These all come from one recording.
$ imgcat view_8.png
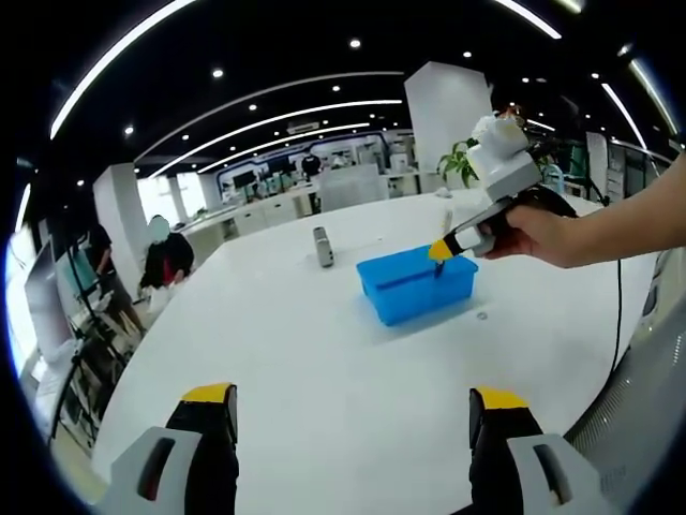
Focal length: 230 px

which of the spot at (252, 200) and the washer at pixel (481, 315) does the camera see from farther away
The spot at (252, 200)
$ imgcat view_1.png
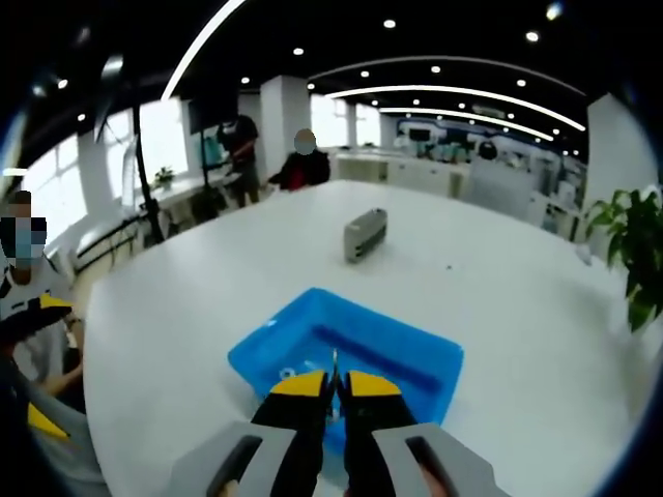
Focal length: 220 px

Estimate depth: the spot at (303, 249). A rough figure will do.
Roughly 0.44 meters
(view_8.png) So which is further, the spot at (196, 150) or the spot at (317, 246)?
The spot at (196, 150)
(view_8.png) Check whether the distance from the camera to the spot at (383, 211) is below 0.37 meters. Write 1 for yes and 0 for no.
0
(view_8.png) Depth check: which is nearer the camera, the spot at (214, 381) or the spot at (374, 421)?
The spot at (374, 421)
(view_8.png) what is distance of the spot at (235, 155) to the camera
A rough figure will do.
Roughly 4.26 meters
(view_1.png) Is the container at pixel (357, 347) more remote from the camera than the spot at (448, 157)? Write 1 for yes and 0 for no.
0
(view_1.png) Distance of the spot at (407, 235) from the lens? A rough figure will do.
Roughly 0.48 meters
